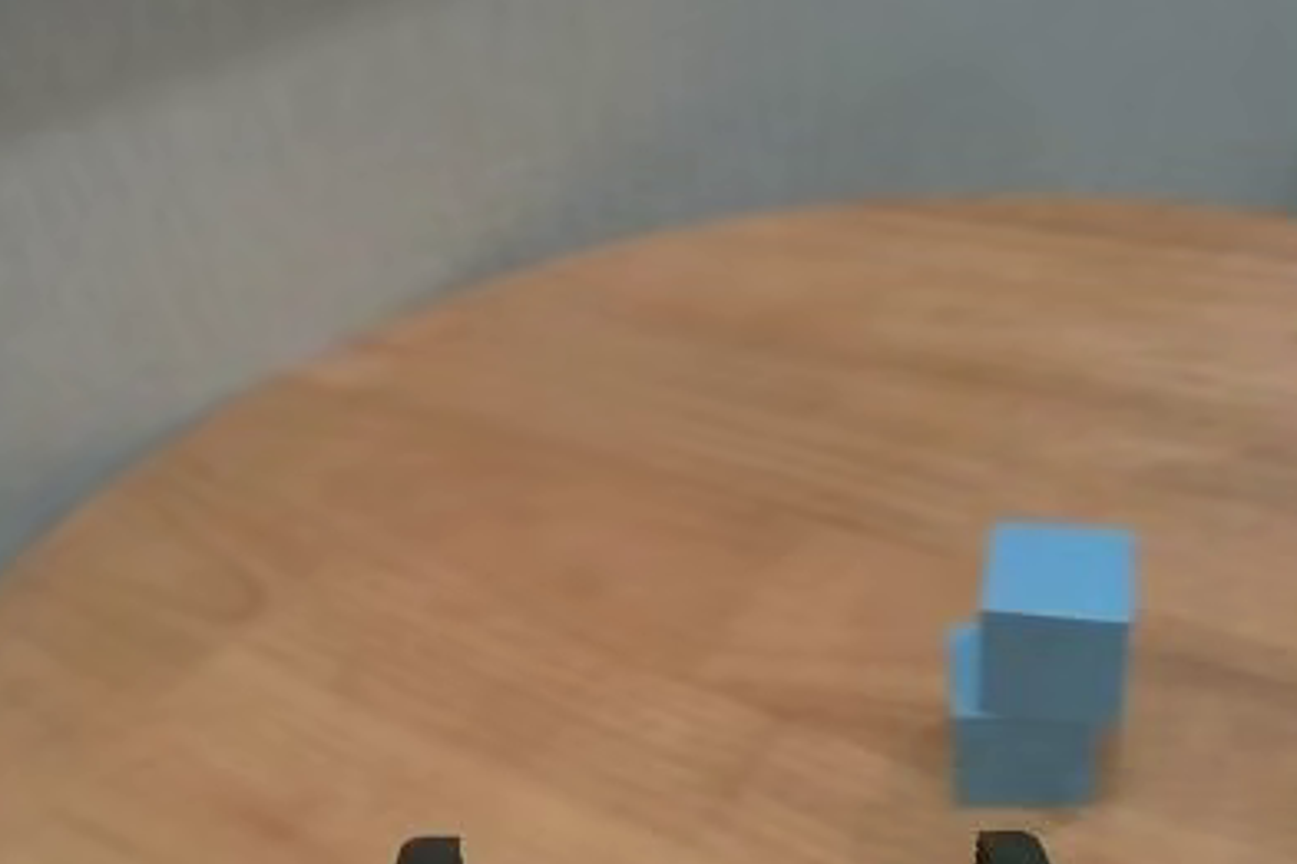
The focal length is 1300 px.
Query: What's the grasp width for the blue block near column 1060, row 584?
Result: around 1.1 inches
Query: Could you tell me how long the blue block near column 1060, row 584 is in the real world?
Result: around 1.7 inches
Query: I'd like the distance from the camera to the blue block near column 1060, row 584.
Result: around 10.5 inches
